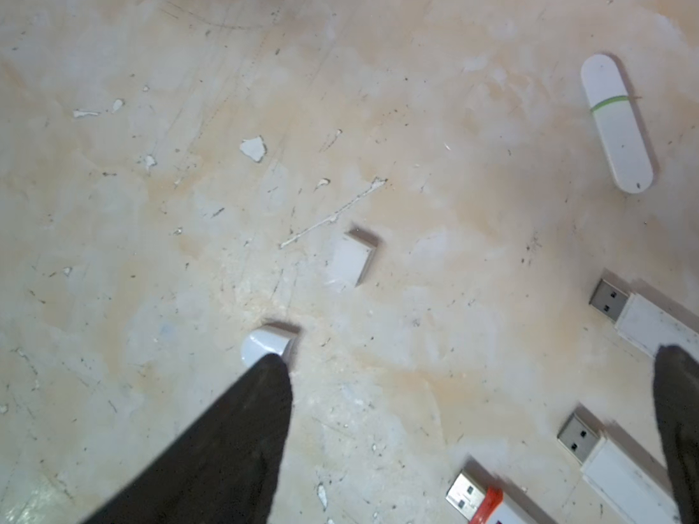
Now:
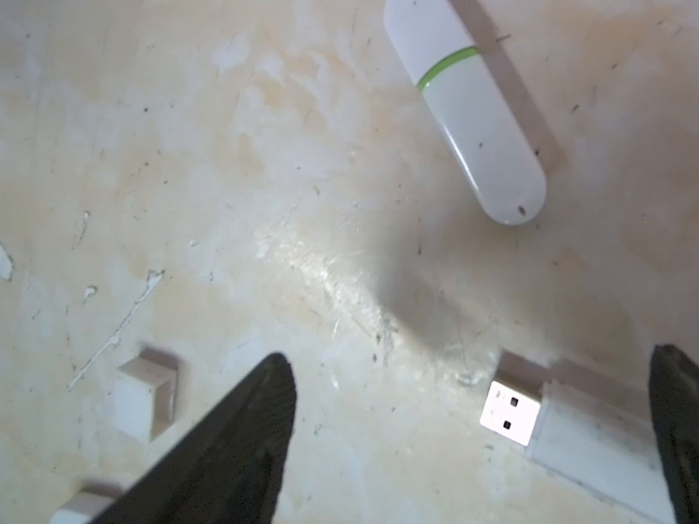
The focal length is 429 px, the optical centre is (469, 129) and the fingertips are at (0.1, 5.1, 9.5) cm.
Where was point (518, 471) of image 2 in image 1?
[600, 346]
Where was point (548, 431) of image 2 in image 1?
[631, 314]
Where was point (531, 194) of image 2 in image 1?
[644, 179]
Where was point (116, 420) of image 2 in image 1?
[328, 268]
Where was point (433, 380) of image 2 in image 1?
[558, 280]
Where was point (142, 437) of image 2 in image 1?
[344, 286]
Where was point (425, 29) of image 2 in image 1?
[604, 81]
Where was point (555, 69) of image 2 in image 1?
[662, 120]
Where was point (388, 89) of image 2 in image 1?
[567, 107]
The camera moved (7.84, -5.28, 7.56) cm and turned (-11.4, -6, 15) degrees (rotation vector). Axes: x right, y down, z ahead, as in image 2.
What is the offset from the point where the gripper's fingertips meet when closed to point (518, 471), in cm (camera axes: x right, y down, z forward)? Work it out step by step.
Match in image 1: (600, 346)
Lens distortion: small
Without the rotation = (600, 346) rotated by (11.4, 6, -15) degrees = (680, 210)
Parallax in y = 210 - 471 = -261 px
Pixels from centre = 210 - 129 = 81 px
Depth = (focal length * move down - pixels from centre * move ahead) / parallax = (429 * (-5.28) - 81 * 7.56) / (-261) = (-2265.12 - 612.36) / (-261) = -2877.48 / (-261) = 11.0 cm
Right of the camera: about 1.3 cm
Down from the camera: about 8.2 cm
From the fingertips = (right, down, depth) - fingertips = (1.3, 8.2, 11.0) - (0.1, 5.1, 9.5) = (1.2, 3.1, 1.5) cm
Is that point where the fingertips would close? no
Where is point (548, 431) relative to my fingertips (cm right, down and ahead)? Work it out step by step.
Match in image 1: (631, 314)
Lens distortion: small
Without the rotation = (631, 314) rotated by (11.4, 6, -15) degrees = (706, 174)
Parallax in y = 174 - 431 = -257 px
Pixels from centre = 174 - 129 = 45 px
Depth = (focal length * move down - pixels from centre * move ahead) / parallax = (429 * (-5.28) - 45 * 7.56) / (-257) = (-2265.12 - 340.2) / (-257) = -2605.32 / (-257) = 10.1 cm
Right of the camera: about 1.9 cm
Down from the camera: about 6.6 cm
From the fingertips = (right, down, depth) - fingertips = (1.9, 6.6, 10.1) - (0.1, 5.1, 9.5) = (1.8, 1.5, 0.6) cm
Is that point where the fingertips would close? maybe
